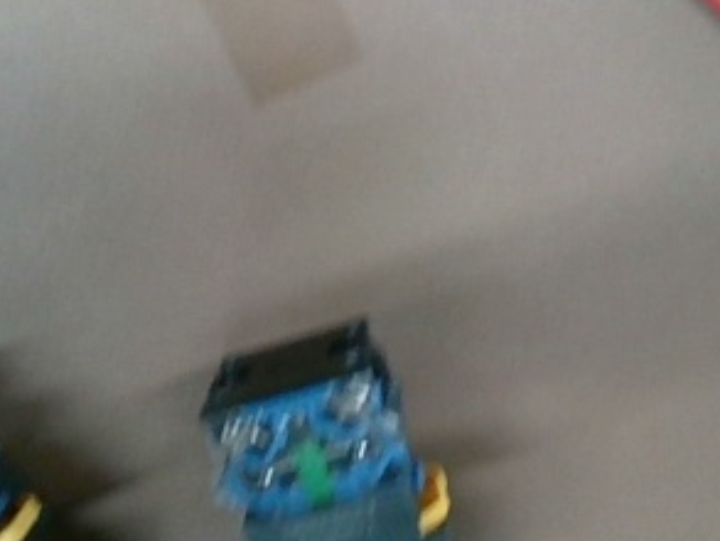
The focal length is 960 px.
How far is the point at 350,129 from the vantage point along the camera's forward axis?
188mm

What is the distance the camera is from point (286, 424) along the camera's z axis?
181 millimetres

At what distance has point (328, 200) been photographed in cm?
19.3

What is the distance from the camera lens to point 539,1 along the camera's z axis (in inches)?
7.12

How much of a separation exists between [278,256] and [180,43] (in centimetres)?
4.7

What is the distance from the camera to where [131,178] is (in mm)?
191

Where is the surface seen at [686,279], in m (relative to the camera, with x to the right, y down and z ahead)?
(0.069, 0.002, 0.199)

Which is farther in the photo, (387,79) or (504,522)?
(504,522)

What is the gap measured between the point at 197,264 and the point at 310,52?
0.161 ft

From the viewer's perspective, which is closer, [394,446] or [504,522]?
[394,446]

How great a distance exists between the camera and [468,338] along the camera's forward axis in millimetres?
203

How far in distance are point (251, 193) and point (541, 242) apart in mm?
60

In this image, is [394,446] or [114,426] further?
[114,426]

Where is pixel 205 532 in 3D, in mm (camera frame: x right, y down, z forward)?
(-34, 58, 217)

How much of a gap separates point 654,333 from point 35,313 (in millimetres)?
130

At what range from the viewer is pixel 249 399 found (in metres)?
0.184

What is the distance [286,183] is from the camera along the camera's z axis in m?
0.192

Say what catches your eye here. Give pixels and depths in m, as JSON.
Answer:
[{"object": "green button", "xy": [328, 532], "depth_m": 0.187}]
